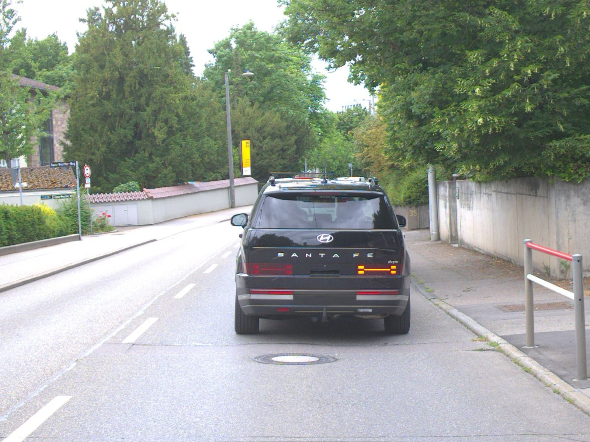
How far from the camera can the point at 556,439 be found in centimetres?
804

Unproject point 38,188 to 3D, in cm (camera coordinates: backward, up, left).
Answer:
(-5773, 148, 1172)

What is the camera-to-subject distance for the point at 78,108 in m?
74.2

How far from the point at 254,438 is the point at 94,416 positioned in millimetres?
1473

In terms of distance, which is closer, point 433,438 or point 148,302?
point 433,438

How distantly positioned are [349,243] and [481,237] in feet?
53.0

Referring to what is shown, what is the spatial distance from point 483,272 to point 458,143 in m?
2.44

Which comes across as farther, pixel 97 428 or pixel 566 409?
pixel 566 409

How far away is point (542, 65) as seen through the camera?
1844 centimetres

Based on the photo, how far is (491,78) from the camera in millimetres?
18490

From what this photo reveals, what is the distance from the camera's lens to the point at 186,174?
240 feet

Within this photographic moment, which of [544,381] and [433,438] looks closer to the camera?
[433,438]

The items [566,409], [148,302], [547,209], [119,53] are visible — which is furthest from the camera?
[119,53]

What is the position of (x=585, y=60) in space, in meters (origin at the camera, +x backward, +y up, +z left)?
(-18.44, 2.34, -4.25)

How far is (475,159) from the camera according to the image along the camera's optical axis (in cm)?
2117

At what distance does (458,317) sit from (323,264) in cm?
414

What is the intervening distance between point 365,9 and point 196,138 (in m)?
55.5

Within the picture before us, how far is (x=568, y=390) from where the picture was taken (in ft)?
32.1

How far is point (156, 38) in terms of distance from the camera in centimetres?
7456

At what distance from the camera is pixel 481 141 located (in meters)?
18.6

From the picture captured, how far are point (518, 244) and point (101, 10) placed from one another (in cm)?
5655

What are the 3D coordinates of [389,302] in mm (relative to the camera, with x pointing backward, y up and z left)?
(-12595, -812, -947)

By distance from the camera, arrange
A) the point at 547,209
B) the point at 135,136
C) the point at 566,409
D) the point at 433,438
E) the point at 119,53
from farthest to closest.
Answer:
the point at 119,53, the point at 135,136, the point at 547,209, the point at 566,409, the point at 433,438
